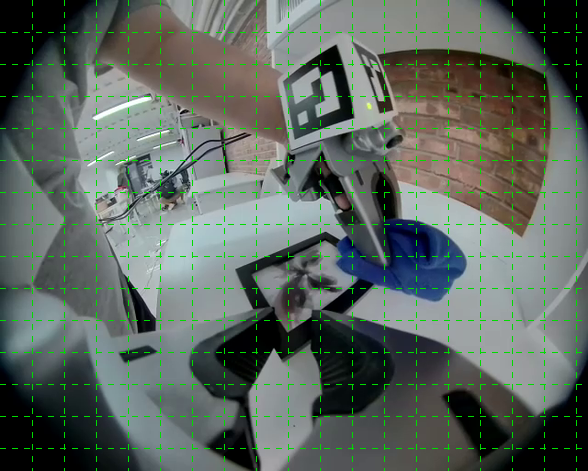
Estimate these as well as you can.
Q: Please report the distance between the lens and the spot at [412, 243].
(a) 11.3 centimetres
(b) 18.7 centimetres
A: (a) 11.3 centimetres
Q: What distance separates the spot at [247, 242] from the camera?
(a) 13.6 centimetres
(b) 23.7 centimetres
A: (b) 23.7 centimetres
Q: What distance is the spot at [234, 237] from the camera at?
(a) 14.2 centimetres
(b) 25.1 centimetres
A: (b) 25.1 centimetres
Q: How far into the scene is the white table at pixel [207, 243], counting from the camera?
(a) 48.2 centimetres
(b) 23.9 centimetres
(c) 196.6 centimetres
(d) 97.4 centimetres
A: (b) 23.9 centimetres
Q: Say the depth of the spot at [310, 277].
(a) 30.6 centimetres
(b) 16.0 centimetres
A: (b) 16.0 centimetres
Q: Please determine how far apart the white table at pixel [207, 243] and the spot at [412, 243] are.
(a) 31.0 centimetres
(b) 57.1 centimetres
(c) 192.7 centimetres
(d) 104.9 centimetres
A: (a) 31.0 centimetres
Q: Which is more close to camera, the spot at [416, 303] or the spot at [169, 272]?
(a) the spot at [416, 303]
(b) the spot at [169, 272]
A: (a) the spot at [416, 303]
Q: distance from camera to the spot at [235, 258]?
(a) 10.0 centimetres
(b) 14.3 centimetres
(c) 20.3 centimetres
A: (c) 20.3 centimetres
